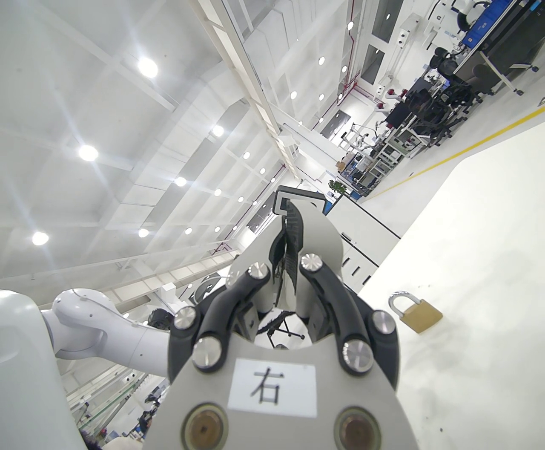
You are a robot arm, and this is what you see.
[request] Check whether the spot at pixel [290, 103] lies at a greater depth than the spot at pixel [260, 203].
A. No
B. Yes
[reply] A.
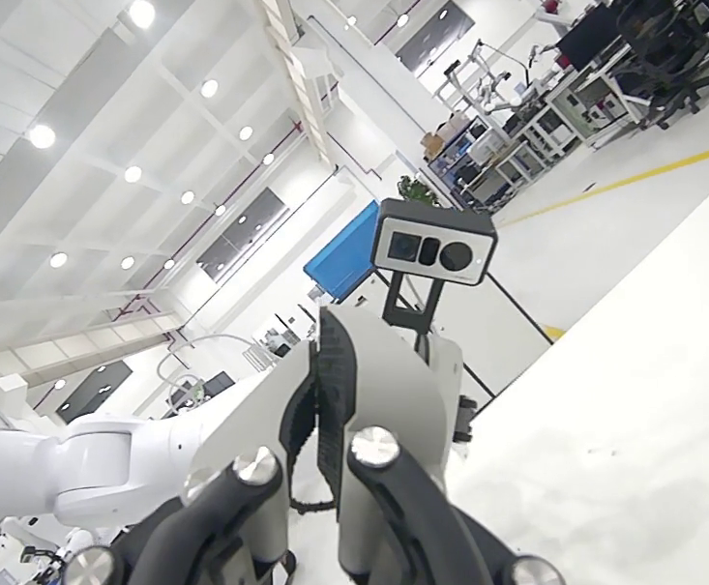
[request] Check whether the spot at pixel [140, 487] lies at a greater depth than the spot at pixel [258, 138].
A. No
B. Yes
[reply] A.
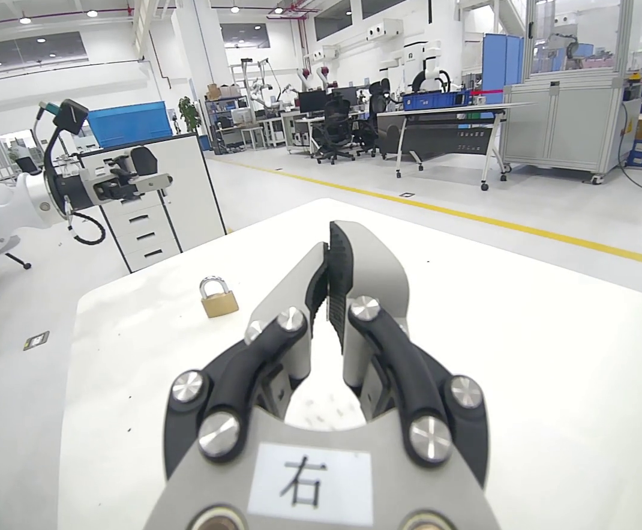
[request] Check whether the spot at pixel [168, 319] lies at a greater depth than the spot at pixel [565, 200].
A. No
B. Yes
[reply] A.
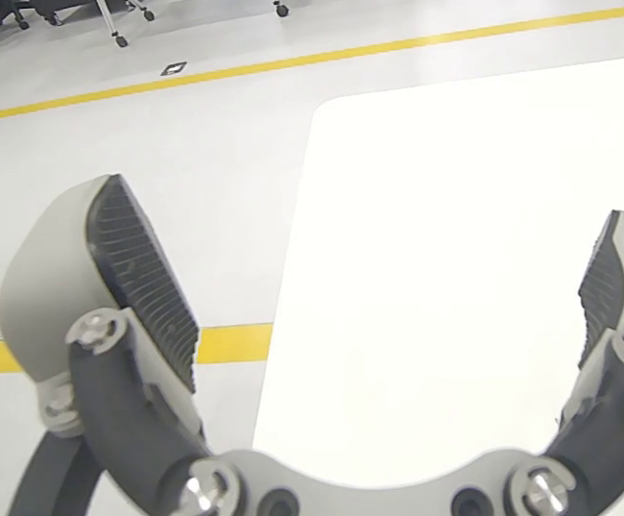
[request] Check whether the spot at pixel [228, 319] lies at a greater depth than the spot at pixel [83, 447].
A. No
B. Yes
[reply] B.
